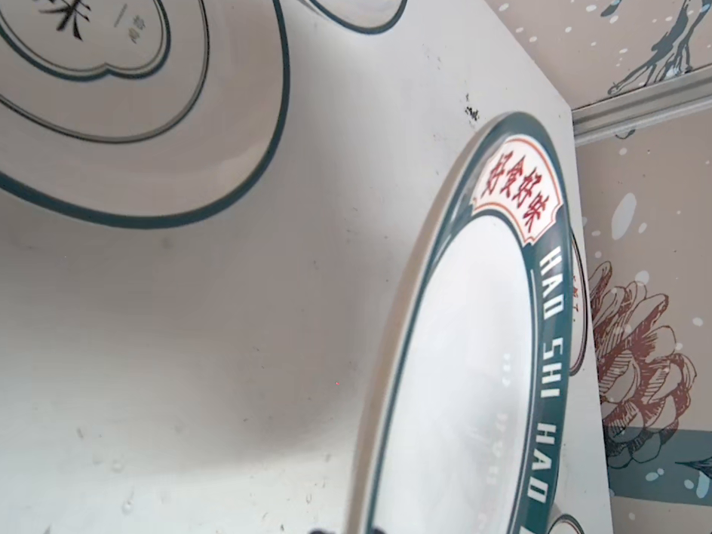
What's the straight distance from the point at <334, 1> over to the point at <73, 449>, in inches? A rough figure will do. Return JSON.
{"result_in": 11}

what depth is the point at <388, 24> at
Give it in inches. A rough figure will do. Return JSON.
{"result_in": 14}

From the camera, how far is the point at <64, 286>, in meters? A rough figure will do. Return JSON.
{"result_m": 0.18}

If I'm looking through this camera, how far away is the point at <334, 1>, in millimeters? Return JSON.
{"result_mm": 319}

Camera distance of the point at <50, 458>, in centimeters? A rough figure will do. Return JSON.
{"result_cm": 17}

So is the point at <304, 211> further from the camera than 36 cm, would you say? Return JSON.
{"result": false}

